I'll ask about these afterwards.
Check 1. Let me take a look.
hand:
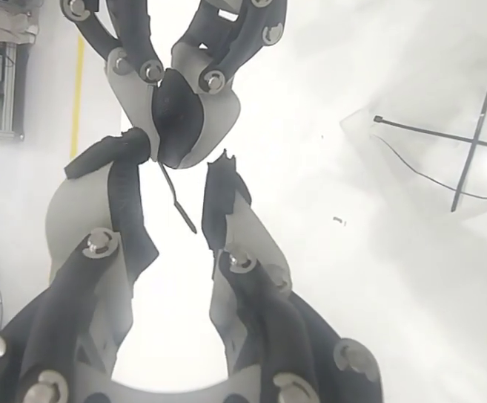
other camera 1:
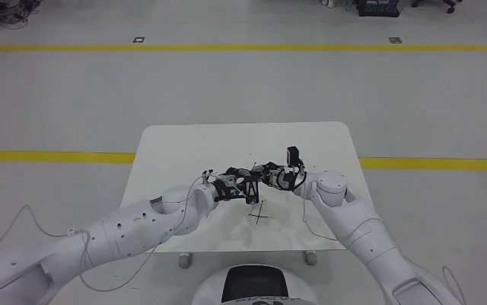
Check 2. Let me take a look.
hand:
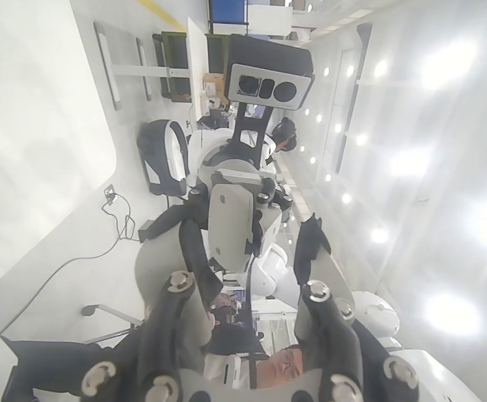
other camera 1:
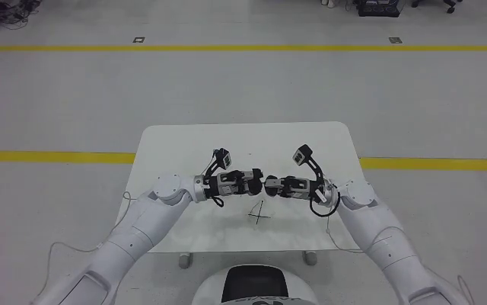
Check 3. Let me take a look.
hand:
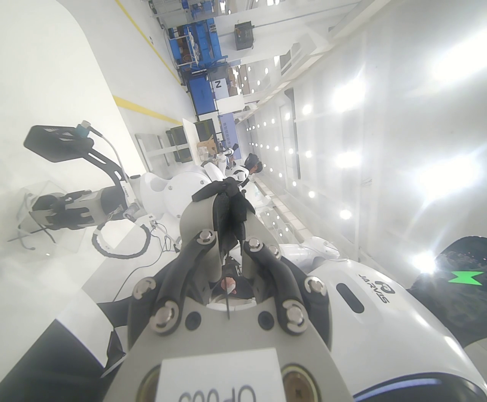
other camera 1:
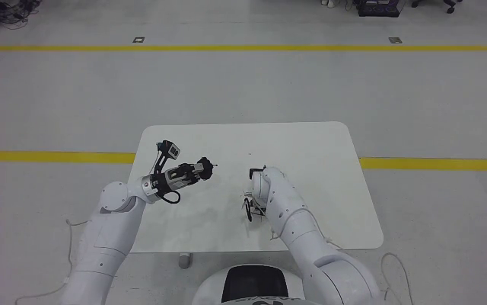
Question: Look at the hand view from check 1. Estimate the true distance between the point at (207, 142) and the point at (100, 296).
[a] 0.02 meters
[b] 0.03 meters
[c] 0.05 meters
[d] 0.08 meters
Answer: [d] 0.08 meters

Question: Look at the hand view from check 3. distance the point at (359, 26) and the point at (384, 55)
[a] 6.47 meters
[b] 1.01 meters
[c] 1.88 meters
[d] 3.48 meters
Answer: [b] 1.01 meters

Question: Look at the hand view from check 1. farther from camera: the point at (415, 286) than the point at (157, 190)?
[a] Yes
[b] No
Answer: [b] No

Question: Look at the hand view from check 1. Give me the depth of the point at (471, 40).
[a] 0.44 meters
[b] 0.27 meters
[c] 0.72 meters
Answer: [b] 0.27 meters

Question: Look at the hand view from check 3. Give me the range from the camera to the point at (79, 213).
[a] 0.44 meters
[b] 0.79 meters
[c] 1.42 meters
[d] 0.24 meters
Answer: [d] 0.24 meters

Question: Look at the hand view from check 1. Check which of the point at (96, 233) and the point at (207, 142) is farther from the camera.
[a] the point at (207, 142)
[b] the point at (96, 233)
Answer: [a] the point at (207, 142)

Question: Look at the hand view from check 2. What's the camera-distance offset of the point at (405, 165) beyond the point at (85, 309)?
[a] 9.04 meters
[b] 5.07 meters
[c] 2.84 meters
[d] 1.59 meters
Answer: [c] 2.84 meters

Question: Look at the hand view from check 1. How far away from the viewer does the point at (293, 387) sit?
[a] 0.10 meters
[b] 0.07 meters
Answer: [b] 0.07 meters

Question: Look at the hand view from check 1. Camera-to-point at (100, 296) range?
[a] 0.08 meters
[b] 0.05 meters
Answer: [a] 0.08 meters

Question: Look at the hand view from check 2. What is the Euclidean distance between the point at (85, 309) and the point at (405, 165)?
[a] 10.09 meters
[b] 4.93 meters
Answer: [b] 4.93 meters

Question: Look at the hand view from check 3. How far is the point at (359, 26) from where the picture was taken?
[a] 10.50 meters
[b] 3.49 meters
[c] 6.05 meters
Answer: [b] 3.49 meters

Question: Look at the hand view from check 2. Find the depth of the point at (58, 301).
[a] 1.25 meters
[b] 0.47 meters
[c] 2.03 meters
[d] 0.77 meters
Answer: [a] 1.25 meters

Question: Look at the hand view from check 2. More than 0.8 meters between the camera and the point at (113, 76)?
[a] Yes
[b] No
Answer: [a] Yes

